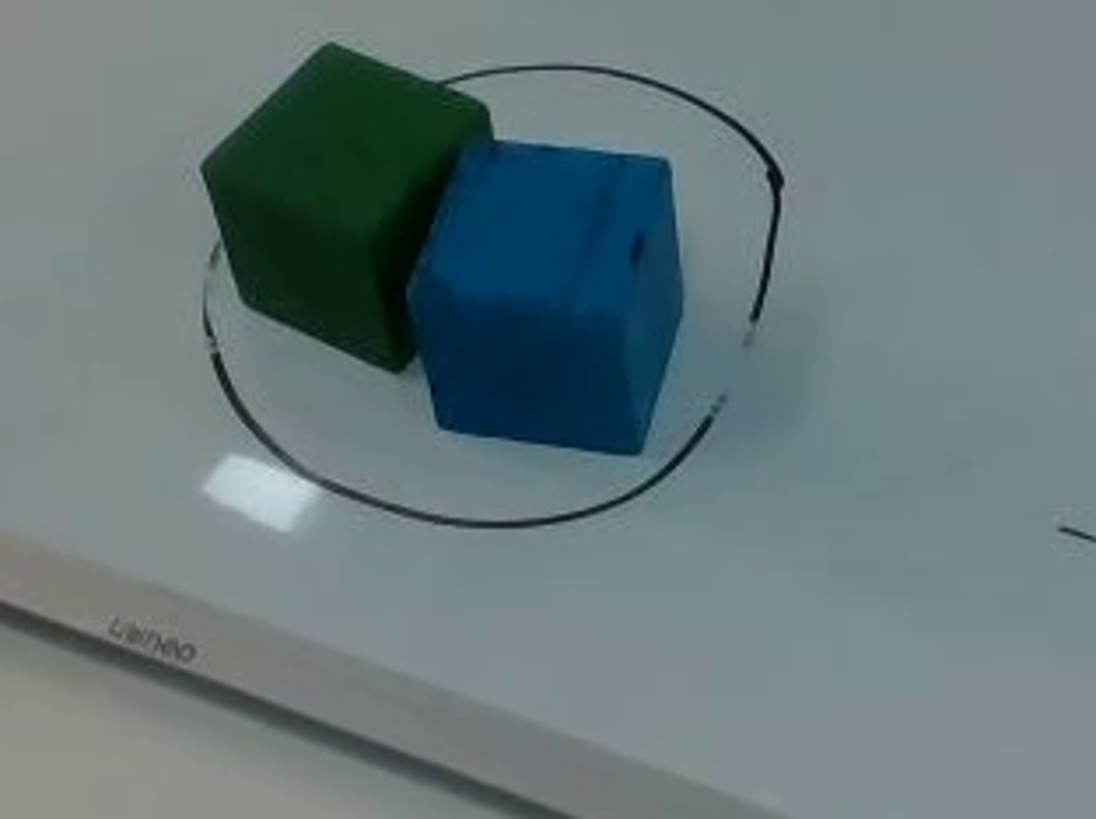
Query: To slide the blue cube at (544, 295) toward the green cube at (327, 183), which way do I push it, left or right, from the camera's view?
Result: left
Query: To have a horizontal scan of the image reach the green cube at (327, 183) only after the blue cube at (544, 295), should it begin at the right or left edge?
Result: right
